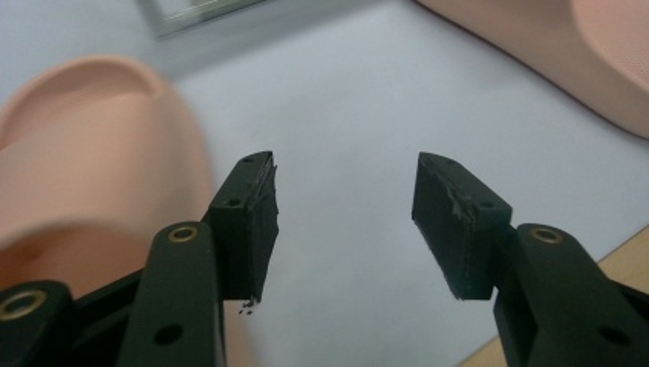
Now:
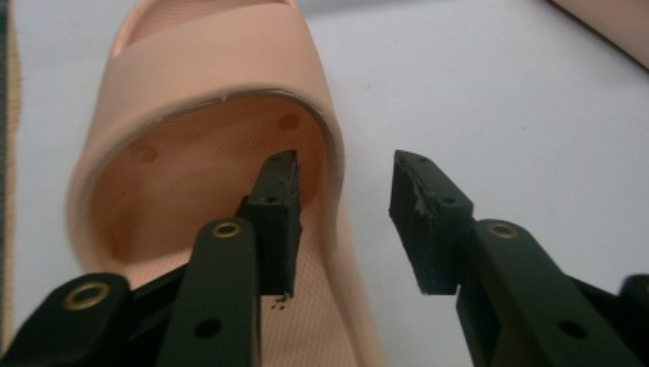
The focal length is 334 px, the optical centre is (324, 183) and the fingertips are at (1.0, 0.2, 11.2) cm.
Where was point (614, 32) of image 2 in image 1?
[486, 32]
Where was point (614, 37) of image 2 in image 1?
[487, 36]
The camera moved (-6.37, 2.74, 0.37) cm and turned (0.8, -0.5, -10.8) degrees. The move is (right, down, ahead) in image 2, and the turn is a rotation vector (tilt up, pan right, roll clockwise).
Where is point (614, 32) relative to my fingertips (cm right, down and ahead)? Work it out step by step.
Match in image 1: (486, 32)
Lens distortion: small
Without the rotation = (486, 32) rotated by (-0.8, 0.5, 10.8) degrees = (514, 70)
Disparity in x = 514 - 614 = -100 px
Pixels from centre = 514 - 324 = 190 px
Depth = (focal length * move right - pixels from centre * move ahead) / disparity = (334 * (-6.37) - 190 * 0.37) / (-100) = (-2127.58 - 70.3) / (-100) = -2197.88 / (-100) = 22.0 cm
Right of the camera ~ 19.3 cm
Down from the camera ~ -10.1 cm
From the fingertips = (right, down, depth) - fingertips = (19.3, -10.1, 22.0) - (1.0, 0.2, 11.2) = (18.3, -10.3, 10.8) cm
If I closed now, would that point be between the fingertips? no
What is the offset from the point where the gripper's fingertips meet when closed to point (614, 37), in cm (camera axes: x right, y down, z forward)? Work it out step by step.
Match in image 1: (487, 36)
Lens distortion: small
Without the rotation = (487, 36) rotated by (-0.8, 0.5, 10.8) degrees = (514, 74)
Disparity in x = 514 - 614 = -100 px
Pixels from centre = 514 - 324 = 190 px
Depth = (focal length * move right - pixels from centre * move ahead) / disparity = (334 * (-6.37) - 190 * 0.37) / (-100) = (-2127.58 - 70.3) / (-100) = -2197.88 / (-100) = 22.0 cm
Right of the camera ~ 19.3 cm
Down from the camera ~ -9.8 cm
From the fingertips = (right, down, depth) - fingertips = (19.3, -9.8, 22.0) - (1.0, 0.2, 11.2) = (18.3, -10.0, 10.8) cm
If I closed now, would that point be between the fingertips? no
